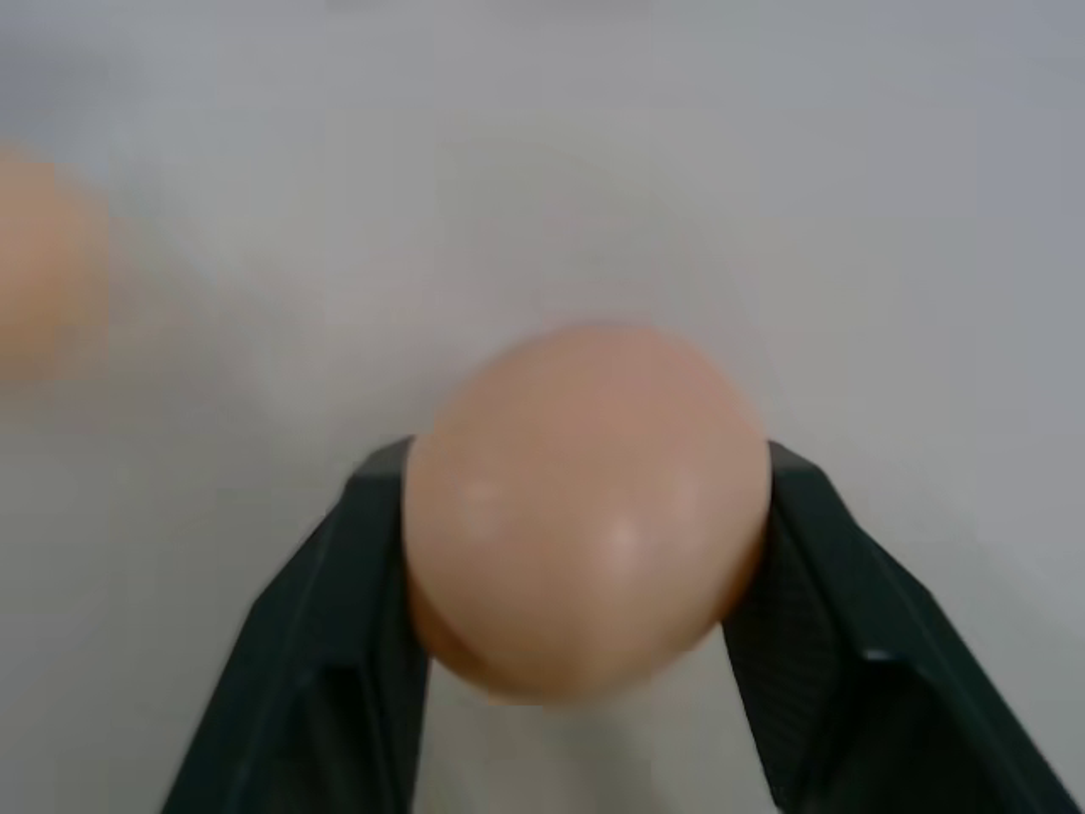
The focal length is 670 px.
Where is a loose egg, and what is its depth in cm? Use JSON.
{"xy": [587, 509], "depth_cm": 6.2}
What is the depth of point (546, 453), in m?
0.06
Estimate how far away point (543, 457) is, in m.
0.06
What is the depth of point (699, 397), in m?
0.07
